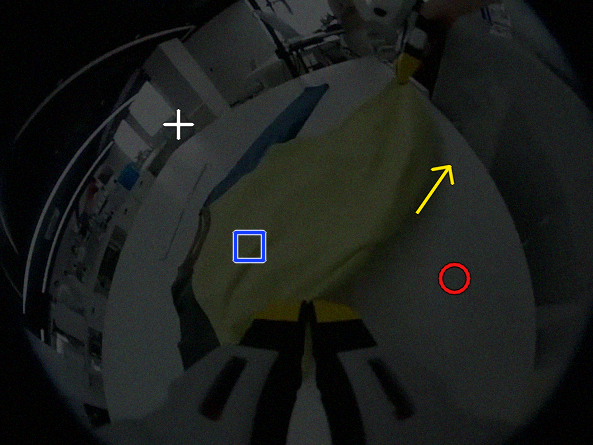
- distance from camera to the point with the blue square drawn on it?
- 8.9 inches
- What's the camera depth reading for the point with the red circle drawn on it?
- 5.1 inches
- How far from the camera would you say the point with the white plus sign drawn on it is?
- 78.9 inches
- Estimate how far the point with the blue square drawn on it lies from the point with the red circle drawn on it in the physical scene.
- 8.7 inches
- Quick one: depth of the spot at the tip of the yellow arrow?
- 7.3 inches
